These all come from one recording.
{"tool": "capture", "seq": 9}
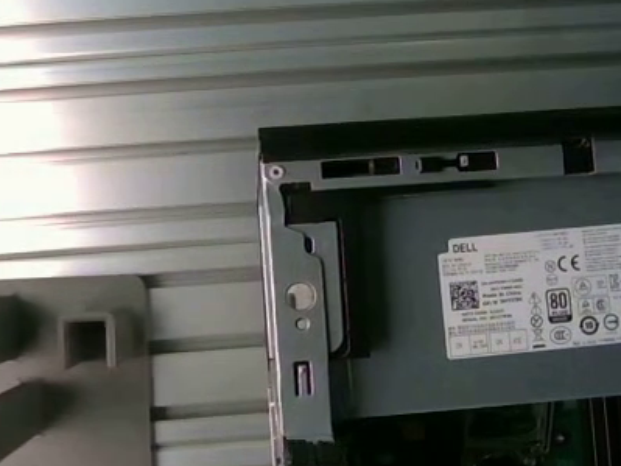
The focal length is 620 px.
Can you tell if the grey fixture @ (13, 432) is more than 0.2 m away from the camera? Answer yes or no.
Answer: Yes
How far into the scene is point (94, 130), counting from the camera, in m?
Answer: Around 0.370 m.
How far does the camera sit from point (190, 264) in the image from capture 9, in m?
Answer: 0.370 m.
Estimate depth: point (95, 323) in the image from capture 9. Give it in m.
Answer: 0.337 m or so.
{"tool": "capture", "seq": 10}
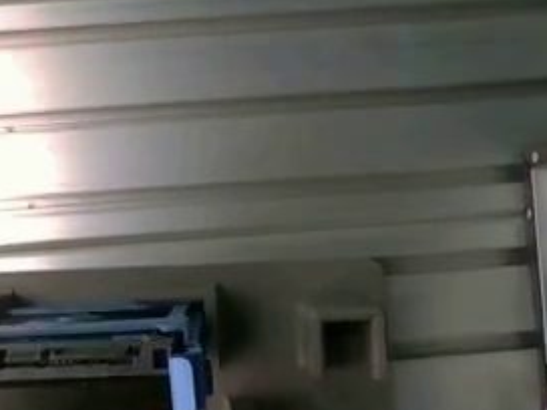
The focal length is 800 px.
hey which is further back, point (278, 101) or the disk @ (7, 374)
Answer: I think point (278, 101).
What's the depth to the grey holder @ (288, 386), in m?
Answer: 0.368 m, roughly.
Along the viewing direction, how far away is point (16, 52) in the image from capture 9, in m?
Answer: Maybe 0.368 m.
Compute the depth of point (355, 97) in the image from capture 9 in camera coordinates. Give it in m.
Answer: It's about 0.383 m away.
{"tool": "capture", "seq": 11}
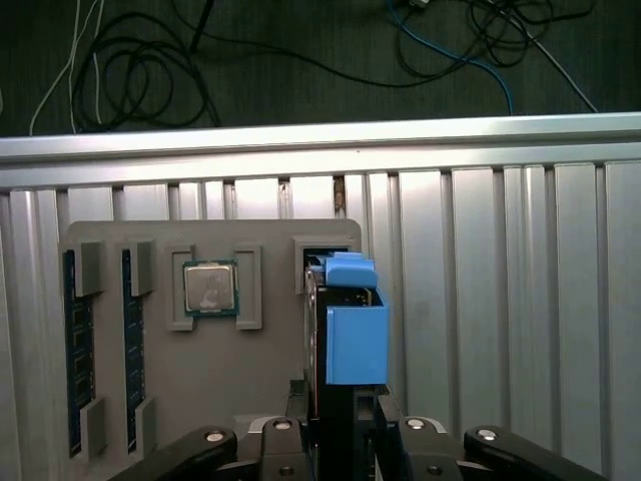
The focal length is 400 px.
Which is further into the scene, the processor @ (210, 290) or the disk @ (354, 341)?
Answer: The processor sits farther back.
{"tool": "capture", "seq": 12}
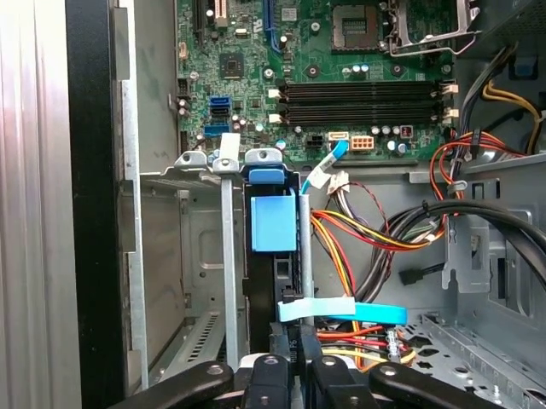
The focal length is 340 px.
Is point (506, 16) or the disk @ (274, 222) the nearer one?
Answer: The nearer one is the disk @ (274, 222).
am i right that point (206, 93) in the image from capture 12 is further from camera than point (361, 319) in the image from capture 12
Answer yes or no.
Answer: Yes
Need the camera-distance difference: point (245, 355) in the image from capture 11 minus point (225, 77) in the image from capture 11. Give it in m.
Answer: -0.822 m, approximately.
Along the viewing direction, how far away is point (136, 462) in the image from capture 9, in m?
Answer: It's about 0.358 m away.
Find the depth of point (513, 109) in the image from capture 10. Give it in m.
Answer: Estimated at 0.384 m.
